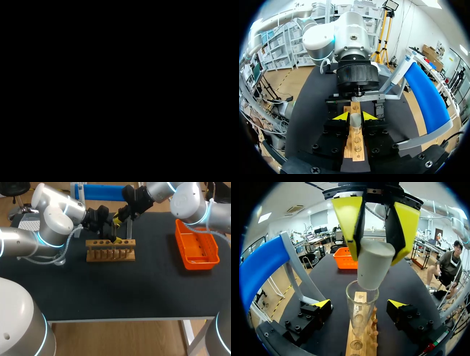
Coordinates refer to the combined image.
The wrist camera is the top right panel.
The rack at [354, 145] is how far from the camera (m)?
0.177 meters
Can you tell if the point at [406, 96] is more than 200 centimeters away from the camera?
no
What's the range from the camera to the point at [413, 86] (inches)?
7.6 inches
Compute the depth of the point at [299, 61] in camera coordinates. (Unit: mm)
1794 millimeters
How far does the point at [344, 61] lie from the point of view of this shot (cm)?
15.1 centimeters
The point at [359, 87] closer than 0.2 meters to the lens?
yes
